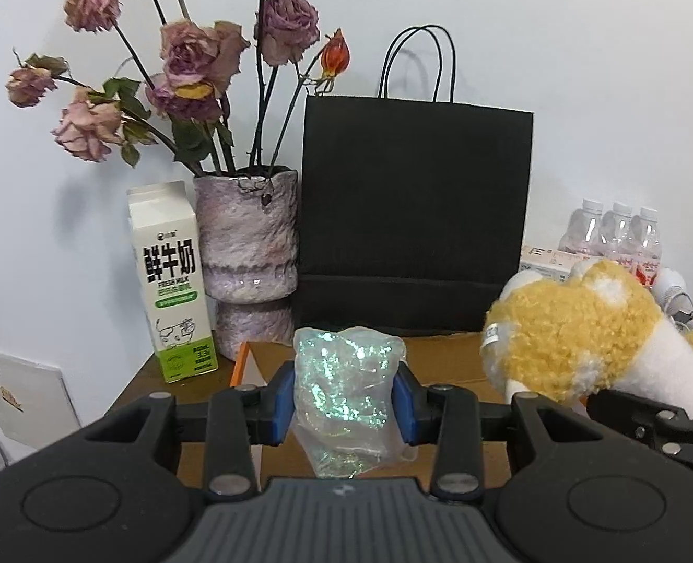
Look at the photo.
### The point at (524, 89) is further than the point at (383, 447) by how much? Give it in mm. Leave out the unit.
320

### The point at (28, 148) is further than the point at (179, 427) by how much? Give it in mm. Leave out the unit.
401

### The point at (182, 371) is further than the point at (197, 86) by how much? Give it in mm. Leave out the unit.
155

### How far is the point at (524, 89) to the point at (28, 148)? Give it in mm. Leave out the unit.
815

